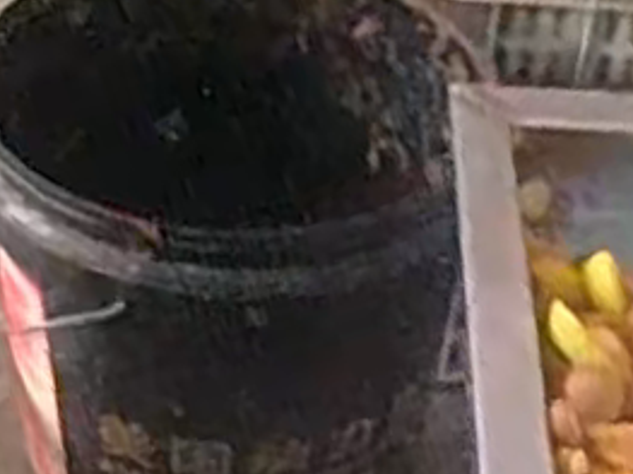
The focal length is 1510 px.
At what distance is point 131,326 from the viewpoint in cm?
80.1

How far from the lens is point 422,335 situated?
82.7 cm

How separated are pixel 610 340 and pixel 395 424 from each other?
31.5 centimetres

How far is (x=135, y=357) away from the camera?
2.666 ft

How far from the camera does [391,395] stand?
86.5 centimetres

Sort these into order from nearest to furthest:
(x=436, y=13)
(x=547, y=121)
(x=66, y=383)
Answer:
(x=547, y=121), (x=66, y=383), (x=436, y=13)

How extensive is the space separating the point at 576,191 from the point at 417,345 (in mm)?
145

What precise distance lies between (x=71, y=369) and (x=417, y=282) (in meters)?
0.197

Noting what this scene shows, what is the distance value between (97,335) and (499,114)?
250 mm

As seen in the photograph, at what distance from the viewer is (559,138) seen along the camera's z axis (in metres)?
0.719

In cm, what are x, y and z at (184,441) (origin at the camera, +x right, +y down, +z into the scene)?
(-7.5, 11.6, 85.3)

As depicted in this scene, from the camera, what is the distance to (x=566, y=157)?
723 mm

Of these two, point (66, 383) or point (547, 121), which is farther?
point (66, 383)

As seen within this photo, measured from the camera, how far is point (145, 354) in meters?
0.810

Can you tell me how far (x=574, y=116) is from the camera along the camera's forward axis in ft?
2.365

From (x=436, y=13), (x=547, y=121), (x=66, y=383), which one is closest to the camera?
(x=547, y=121)

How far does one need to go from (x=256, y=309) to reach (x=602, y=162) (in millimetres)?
196

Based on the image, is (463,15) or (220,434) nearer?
(220,434)

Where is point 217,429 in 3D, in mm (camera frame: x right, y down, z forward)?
(-56, 109, 847)

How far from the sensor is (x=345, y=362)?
830 mm

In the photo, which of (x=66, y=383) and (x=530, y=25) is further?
(x=530, y=25)

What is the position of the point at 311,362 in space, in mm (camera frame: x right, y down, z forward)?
(-3, 68, 823)

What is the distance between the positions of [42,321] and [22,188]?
0.258 ft
